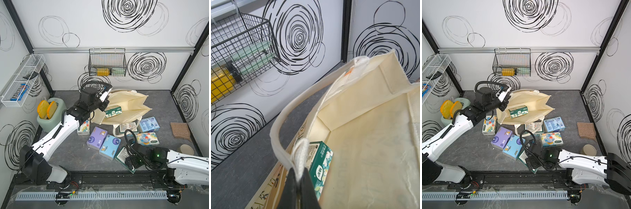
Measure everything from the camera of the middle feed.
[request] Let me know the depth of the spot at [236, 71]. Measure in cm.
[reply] 22.1 cm
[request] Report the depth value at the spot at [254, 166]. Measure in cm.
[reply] 41.0 cm
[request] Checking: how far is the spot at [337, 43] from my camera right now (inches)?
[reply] 28.1 in
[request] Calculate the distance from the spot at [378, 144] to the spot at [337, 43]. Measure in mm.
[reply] 589 mm
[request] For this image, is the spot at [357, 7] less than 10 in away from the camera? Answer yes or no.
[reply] no
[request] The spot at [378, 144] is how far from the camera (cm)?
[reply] 30.4 cm
